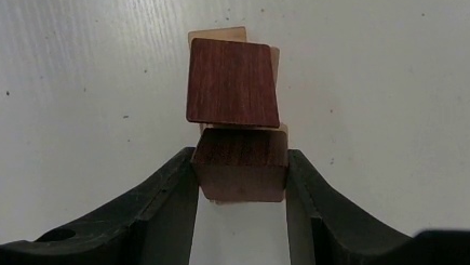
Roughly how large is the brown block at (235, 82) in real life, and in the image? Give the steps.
True span: about 2.9 cm
Endpoints: (189, 79), (273, 85)
Span in pixels = sqrt((273 - 189)^2 + (85 - 79)^2) = 84 px
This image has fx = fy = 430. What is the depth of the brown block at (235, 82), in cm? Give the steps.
Distance = focal length * true span / span in pixels = 430 * 2.9 / 84 = 14.8 cm
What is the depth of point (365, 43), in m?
0.246
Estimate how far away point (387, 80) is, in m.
0.249
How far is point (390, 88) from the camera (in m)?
0.249
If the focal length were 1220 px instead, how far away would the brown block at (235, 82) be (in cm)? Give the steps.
Distance = focal length * true span / span in pixels = 1220 * 2.9 / 84 = 42.1 cm
